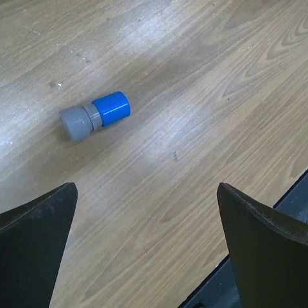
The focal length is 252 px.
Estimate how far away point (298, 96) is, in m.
0.375
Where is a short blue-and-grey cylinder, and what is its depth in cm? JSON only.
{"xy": [94, 115], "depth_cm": 23.5}
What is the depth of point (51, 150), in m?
0.249
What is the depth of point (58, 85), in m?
0.246
